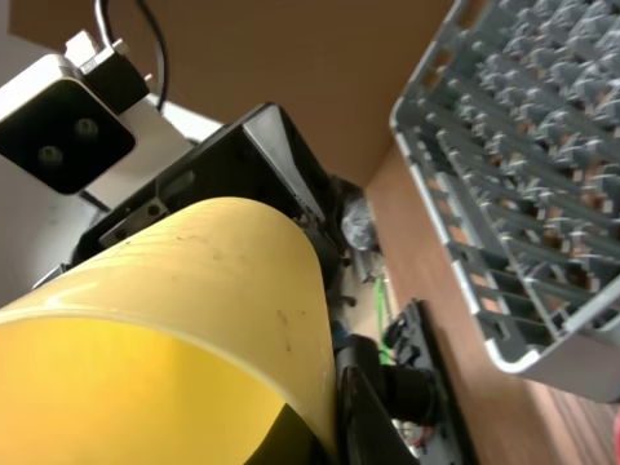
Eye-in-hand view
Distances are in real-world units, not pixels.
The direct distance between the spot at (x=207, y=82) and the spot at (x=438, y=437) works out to 25.7 inches.
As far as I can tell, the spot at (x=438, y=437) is 18.6 inches from the camera.
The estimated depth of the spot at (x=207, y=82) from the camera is 29.1 inches.
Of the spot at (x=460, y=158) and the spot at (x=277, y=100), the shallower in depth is the spot at (x=460, y=158).
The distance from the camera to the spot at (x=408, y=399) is 18.7 inches.
